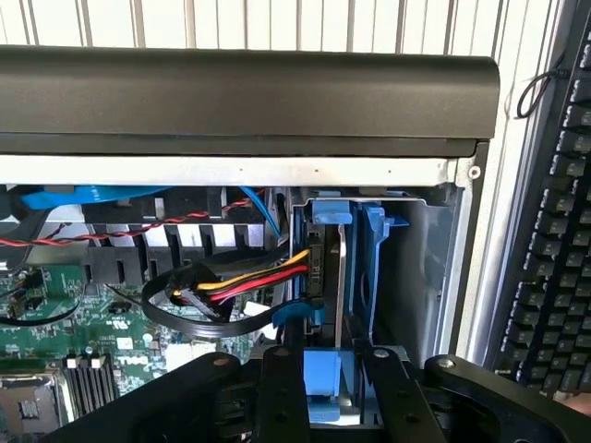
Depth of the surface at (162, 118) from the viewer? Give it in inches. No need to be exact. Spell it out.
Five inches.
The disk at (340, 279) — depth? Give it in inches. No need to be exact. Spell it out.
Seven inches.
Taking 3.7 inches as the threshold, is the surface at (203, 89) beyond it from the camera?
Yes.
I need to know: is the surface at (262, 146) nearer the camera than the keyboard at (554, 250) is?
Yes.
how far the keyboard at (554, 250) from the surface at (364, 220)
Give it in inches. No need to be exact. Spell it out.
Eight inches.
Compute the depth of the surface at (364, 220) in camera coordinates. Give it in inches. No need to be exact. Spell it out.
Eight inches.
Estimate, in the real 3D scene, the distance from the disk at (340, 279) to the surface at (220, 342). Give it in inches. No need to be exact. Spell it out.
Eight inches.
